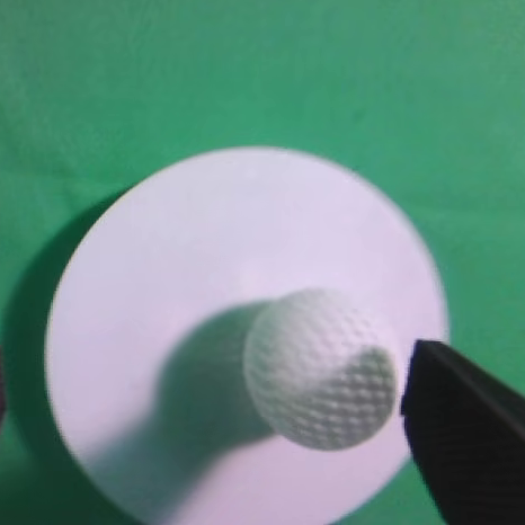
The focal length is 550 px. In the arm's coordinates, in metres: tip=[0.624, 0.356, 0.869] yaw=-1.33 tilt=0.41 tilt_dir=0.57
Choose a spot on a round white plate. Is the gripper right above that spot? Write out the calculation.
Round white plate: at (176, 288)
Where the gripper would land: (227, 341)
Offset right in the image ≈ -0.016 m
Offset up in the image ≈ 0.016 m
Image right, in the arm's axes = (cos(yaw), sin(yaw)) = (cos(-1.33), sin(-1.33)) = (0.238, -0.971)
Image up, in the arm's axes = (-sin(yaw), cos(yaw)) = (0.971, 0.238)
Move = offset right × image right + offset up × image up = -0.016 × (0.238, -0.971) + 0.016 × (0.971, 0.238) = (0.012, 0.019) m
Goal = tip + move = (0.624, 0.356) + (0.012, 0.019) = (0.636, 0.375) m
Distance to move = √(0.012² + 0.019²) = 0.022 m
Lined up (within 0.02 m)? 0.022 ≥ 0.02, so no
